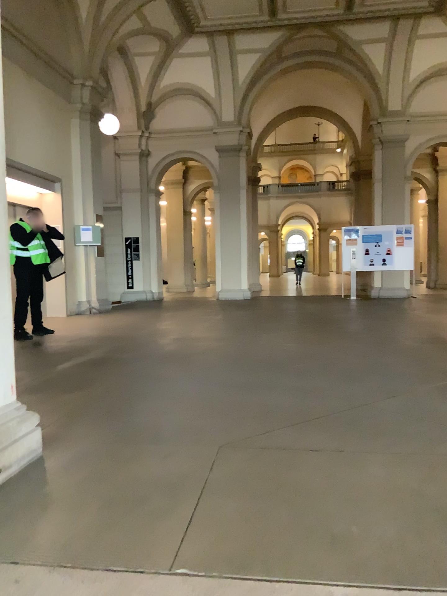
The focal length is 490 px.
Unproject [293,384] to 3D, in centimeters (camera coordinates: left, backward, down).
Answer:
(-52, -364, 68)

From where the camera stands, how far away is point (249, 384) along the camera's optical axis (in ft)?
12.0

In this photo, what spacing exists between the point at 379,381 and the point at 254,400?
1.05 m

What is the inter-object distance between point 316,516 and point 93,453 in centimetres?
110

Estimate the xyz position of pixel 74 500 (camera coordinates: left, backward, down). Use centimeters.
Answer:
(56, -186, 79)

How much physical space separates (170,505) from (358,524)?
67 centimetres

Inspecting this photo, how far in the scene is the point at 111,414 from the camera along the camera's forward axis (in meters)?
2.93

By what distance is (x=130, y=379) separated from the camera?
12.5 ft

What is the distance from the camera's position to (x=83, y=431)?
8.65 ft

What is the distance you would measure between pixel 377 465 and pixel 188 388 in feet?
5.43

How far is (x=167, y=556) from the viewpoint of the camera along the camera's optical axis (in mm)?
1498

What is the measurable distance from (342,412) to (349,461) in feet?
2.48

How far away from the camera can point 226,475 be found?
2068 millimetres

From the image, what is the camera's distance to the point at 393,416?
2820mm

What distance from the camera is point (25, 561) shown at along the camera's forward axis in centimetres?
149

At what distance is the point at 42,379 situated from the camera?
3.79 meters

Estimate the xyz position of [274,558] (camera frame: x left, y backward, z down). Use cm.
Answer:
(-16, -148, 80)
